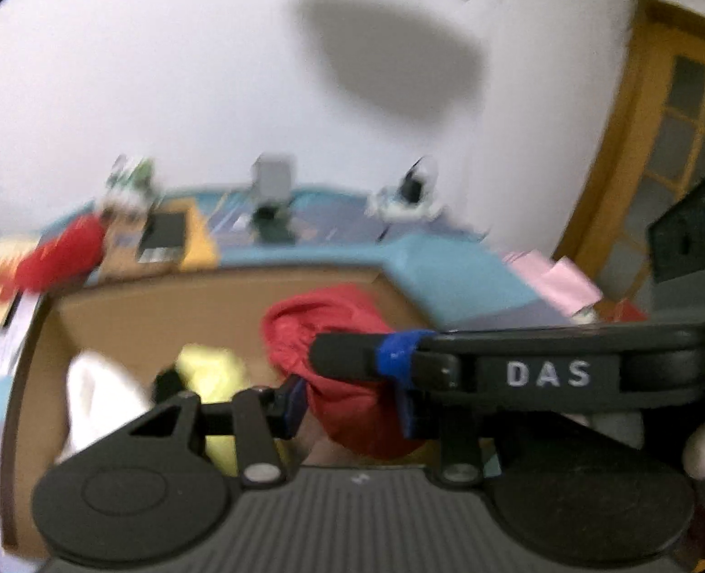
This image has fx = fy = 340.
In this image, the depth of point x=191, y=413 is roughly 83 mm.
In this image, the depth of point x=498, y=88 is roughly 733 mm.
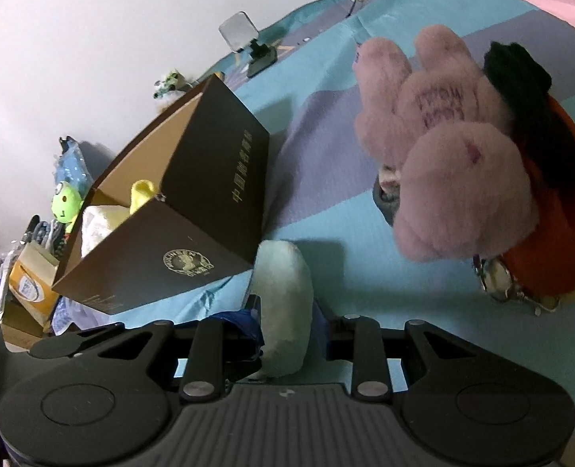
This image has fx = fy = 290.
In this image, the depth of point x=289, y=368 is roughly 165 mm.
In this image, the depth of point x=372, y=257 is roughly 195 mm.
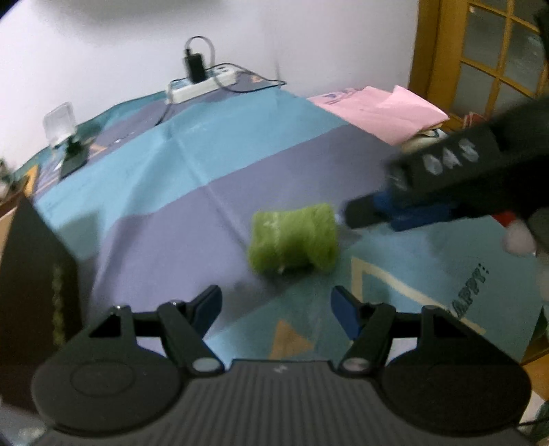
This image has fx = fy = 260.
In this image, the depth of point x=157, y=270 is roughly 210 mm.
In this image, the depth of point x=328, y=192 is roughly 266 mm.
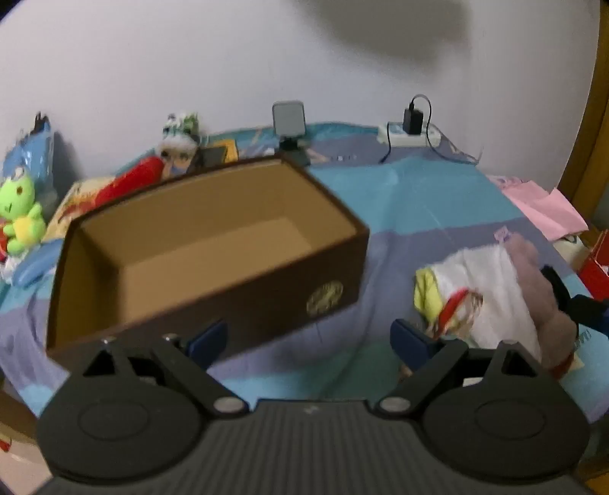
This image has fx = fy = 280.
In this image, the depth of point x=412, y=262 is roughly 328 mm.
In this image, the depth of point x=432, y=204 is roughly 431 mm.
